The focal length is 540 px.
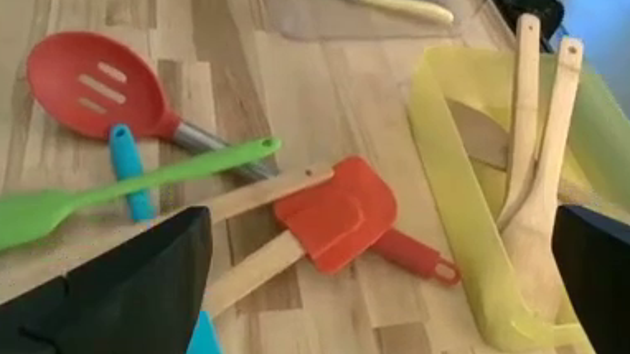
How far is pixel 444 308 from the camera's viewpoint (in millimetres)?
385

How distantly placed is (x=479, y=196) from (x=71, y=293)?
1.076 ft

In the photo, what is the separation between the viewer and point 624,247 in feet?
0.273

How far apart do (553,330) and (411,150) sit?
0.637ft

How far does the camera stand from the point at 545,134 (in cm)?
44.1

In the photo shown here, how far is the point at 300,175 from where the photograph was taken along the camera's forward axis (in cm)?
37.5

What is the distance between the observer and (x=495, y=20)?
626 mm

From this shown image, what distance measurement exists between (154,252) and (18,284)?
11.46 inches

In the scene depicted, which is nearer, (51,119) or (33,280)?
(33,280)

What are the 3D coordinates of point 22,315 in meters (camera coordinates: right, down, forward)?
(-0.034, 0.016, 0.066)

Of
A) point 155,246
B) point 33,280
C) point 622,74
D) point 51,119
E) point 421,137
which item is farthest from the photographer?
point 622,74

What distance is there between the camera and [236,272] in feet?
1.120

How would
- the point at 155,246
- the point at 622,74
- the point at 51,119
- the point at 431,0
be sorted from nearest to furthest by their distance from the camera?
the point at 155,246 < the point at 51,119 < the point at 431,0 < the point at 622,74

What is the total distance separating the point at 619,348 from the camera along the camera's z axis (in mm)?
87

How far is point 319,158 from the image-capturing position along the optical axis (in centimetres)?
43.9

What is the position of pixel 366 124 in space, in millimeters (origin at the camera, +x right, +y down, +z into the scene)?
(47, -47, 475)

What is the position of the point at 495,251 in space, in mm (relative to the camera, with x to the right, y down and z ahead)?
(119, 48, 350)

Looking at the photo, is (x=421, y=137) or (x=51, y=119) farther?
(x=421, y=137)

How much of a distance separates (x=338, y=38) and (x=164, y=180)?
0.843 ft

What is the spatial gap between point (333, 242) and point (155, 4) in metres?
0.301

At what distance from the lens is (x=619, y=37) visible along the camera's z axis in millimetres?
2488

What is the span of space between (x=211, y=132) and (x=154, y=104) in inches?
1.96

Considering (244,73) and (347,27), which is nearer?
(244,73)
